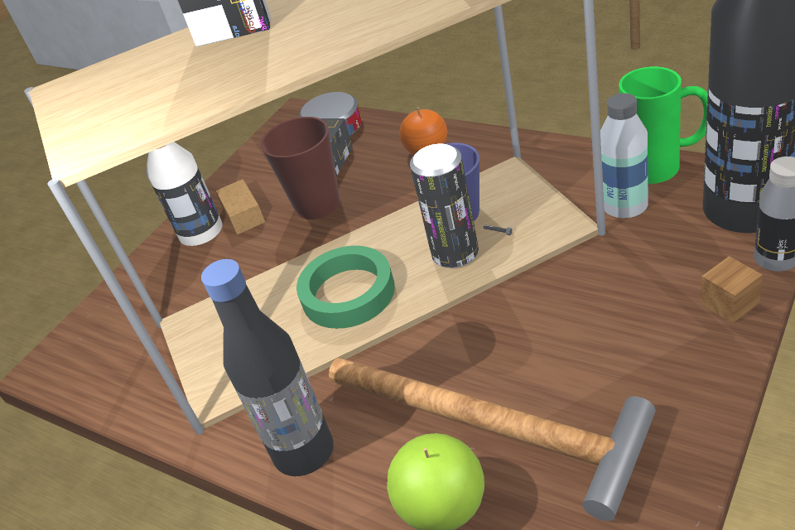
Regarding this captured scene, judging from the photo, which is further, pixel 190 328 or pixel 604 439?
pixel 190 328

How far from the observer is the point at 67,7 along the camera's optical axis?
9.801ft

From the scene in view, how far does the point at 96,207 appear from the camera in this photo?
2.804 ft

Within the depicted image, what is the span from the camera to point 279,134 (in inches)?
41.17

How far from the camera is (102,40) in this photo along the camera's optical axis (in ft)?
9.90

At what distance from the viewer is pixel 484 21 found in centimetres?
285.3

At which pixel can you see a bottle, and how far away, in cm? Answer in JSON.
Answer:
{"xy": [183, 195], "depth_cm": 102.2}

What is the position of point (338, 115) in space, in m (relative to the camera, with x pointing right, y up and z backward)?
(-0.081, 0.205, -1.165)

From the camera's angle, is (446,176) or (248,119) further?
(248,119)

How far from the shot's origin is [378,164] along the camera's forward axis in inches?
44.18

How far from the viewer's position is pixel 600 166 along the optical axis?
34.38 inches

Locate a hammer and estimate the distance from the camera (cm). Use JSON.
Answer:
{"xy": [522, 427], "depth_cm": 74.2}

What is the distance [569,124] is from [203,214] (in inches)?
58.51

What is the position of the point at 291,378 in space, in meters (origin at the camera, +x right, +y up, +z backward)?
(-0.089, -0.095, -0.710)

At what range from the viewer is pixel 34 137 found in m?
2.90

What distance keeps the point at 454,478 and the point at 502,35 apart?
0.51 metres

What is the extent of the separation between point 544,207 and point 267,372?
1.395 ft

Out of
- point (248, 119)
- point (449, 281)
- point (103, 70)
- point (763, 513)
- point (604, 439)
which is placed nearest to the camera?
point (604, 439)

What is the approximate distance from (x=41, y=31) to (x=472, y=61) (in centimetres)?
165.2
